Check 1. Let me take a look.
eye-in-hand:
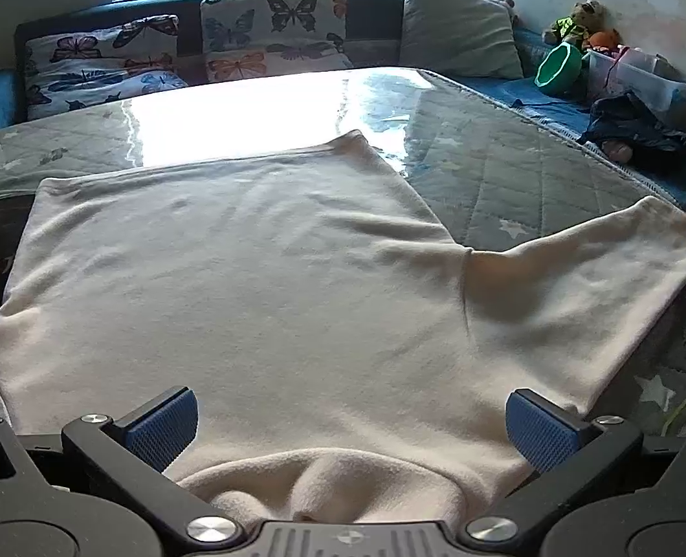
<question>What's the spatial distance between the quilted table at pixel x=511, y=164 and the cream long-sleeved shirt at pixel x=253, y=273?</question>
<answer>The quilted table at pixel x=511, y=164 and the cream long-sleeved shirt at pixel x=253, y=273 sit about 28.3cm from each other.</answer>
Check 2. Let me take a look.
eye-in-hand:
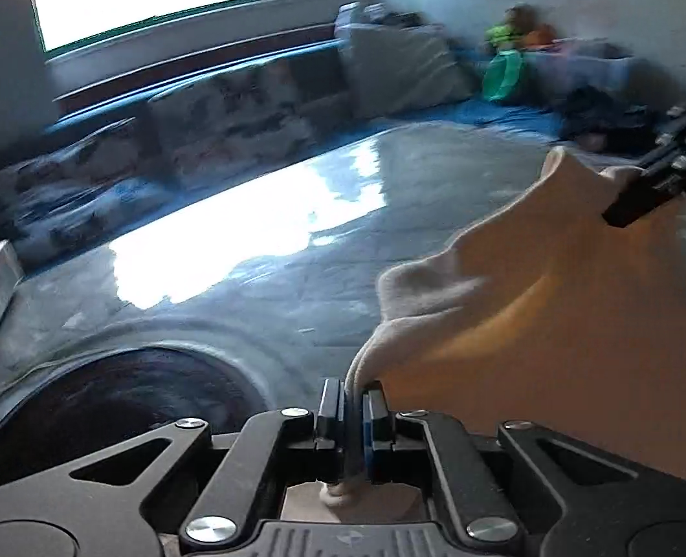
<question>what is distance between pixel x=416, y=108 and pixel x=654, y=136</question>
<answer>The Euclidean distance from pixel x=416, y=108 to pixel x=654, y=136 measures 109.2cm.</answer>
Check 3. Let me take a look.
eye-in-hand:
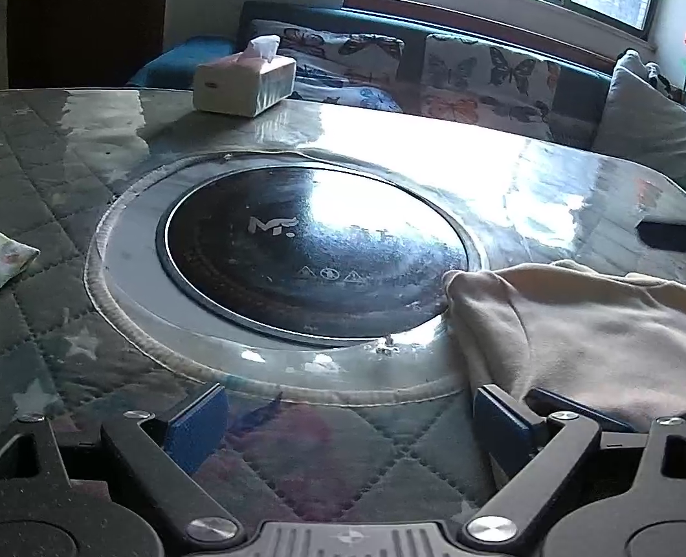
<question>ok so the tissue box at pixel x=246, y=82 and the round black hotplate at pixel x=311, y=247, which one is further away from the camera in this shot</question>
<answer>Depth comparison of the tissue box at pixel x=246, y=82 and the round black hotplate at pixel x=311, y=247: the farther is the tissue box.</answer>
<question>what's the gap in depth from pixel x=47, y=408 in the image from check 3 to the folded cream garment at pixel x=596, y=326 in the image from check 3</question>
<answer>The distance from the camera to the folded cream garment at pixel x=596, y=326 in the image from check 3 exceeds that to pixel x=47, y=408 in the image from check 3 by 7.9cm.</answer>
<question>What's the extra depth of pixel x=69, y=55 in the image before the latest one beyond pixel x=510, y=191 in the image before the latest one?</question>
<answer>Taking pixel x=510, y=191 in the image before the latest one as the reference, pixel x=69, y=55 in the image before the latest one is farther away by 148.1cm.</answer>
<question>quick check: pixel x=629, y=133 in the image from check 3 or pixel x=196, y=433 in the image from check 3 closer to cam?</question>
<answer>Between pixel x=629, y=133 in the image from check 3 and pixel x=196, y=433 in the image from check 3, the lens is nearest to pixel x=196, y=433 in the image from check 3.</answer>
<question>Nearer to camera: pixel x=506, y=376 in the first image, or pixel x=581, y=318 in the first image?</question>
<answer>Between pixel x=506, y=376 in the first image and pixel x=581, y=318 in the first image, the one more in the foreground is pixel x=506, y=376 in the first image.</answer>
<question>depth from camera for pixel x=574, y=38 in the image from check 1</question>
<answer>Measured from the camera, pixel x=574, y=38 in the image from check 1 is 183.2cm away.</answer>
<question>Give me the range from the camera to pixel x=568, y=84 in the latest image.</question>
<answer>The range from the camera to pixel x=568, y=84 in the latest image is 184.2cm.</answer>
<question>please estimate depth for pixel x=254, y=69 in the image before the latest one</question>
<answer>Pixel x=254, y=69 in the image before the latest one appears at a camera distance of 179.4cm.</answer>
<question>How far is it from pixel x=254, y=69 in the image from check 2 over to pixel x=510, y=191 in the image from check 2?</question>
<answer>The real-world distance between pixel x=254, y=69 in the image from check 2 and pixel x=510, y=191 in the image from check 2 is approximately 162.0cm.</answer>
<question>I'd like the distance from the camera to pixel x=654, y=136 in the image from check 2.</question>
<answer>In camera coordinates, pixel x=654, y=136 in the image from check 2 has a depth of 133.0cm.</answer>
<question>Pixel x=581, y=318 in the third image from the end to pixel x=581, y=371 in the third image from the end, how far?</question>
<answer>Going straight from pixel x=581, y=318 in the third image from the end to pixel x=581, y=371 in the third image from the end covers 4.4cm.</answer>
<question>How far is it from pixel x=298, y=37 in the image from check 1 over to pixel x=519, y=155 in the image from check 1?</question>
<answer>The direct distance between pixel x=298, y=37 in the image from check 1 and pixel x=519, y=155 in the image from check 1 works out to 158.3cm.</answer>
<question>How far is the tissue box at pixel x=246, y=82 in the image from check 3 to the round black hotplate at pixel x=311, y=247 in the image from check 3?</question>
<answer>The tissue box at pixel x=246, y=82 in the image from check 3 and the round black hotplate at pixel x=311, y=247 in the image from check 3 are 27.0cm apart.</answer>
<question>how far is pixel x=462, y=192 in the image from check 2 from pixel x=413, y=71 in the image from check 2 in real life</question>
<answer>Pixel x=413, y=71 in the image from check 2 and pixel x=462, y=192 in the image from check 2 sit about 183.3cm from each other.</answer>
